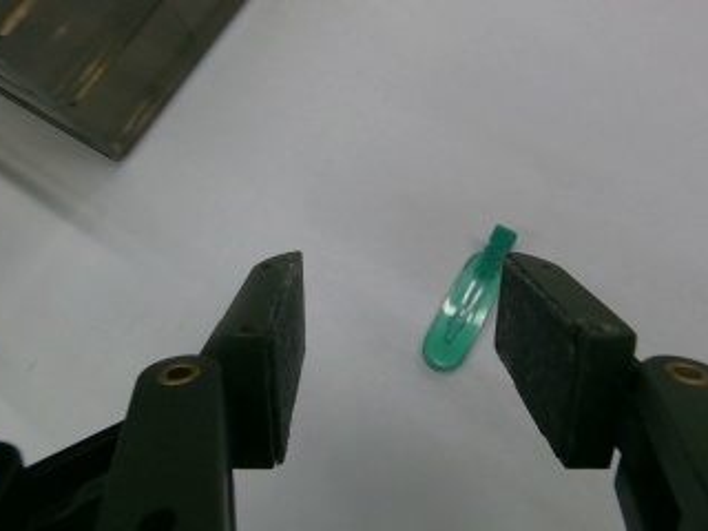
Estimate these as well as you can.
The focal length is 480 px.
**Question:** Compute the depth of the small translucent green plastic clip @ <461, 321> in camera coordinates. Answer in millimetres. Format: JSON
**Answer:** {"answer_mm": 167}

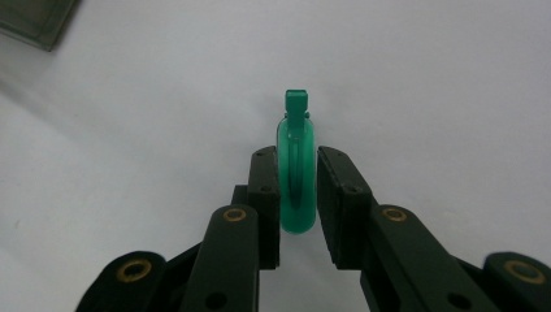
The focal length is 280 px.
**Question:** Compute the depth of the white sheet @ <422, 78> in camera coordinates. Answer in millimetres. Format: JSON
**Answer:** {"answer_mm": 120}

